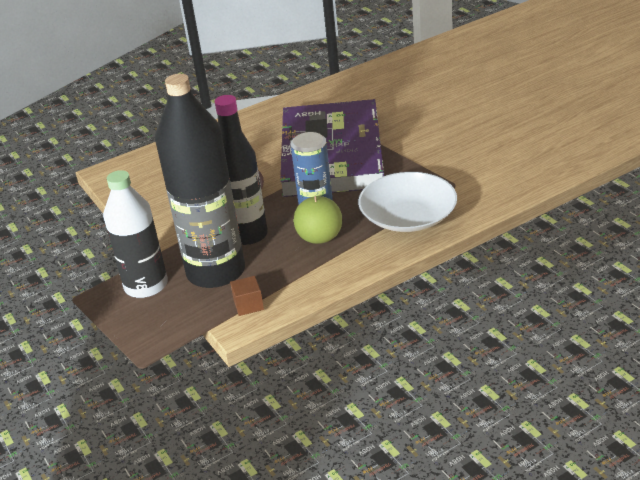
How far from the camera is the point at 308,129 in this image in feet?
5.532

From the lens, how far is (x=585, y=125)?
1.671m

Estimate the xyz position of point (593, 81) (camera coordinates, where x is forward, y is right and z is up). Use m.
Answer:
(1.788, 0.495, 0.287)

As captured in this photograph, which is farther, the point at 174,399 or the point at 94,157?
the point at 94,157

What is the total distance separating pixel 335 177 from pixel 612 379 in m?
1.248

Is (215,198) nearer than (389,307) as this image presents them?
Yes

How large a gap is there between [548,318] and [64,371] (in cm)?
132.9

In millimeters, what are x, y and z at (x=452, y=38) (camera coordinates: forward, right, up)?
(1982, 266, 405)

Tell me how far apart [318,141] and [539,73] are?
584 mm

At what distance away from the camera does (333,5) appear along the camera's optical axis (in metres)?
2.720

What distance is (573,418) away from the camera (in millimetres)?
2392

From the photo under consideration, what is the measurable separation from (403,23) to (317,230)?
9.822 ft

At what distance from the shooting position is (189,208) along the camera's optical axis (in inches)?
52.42

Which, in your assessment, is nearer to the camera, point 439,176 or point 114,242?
point 114,242

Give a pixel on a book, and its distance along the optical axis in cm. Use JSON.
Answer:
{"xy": [343, 139], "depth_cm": 164.9}

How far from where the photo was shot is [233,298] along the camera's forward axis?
1379 millimetres

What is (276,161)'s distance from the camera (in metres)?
1.675

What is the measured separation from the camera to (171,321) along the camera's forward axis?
4.472 feet
